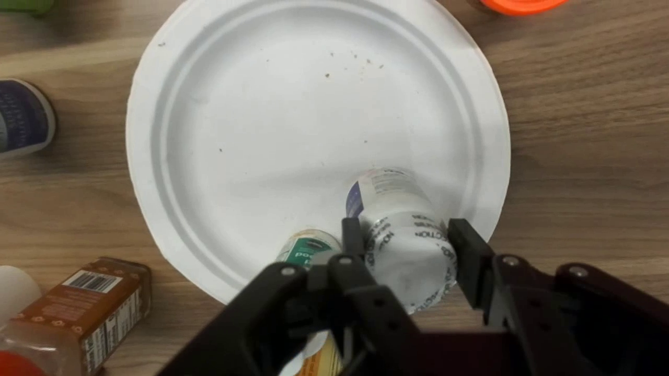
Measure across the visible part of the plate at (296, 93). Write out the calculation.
Real span ≈ 21.2 cm
Opposite edges: (130, 170), (495, 81)
Span in pixels = √((495 - 130)² + (170 - 81)²) = 376 px
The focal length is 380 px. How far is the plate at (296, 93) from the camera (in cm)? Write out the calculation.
Depth = focal length · real span / span in pixels = 380 · 21.2 / 376 = 21.4 cm
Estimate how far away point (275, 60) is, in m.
0.217
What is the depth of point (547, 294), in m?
0.101
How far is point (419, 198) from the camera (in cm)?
17.2
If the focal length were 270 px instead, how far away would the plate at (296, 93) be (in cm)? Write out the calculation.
Depth = focal length · real span / span in pixels = 270 · 21.2 / 376 = 15.2 cm
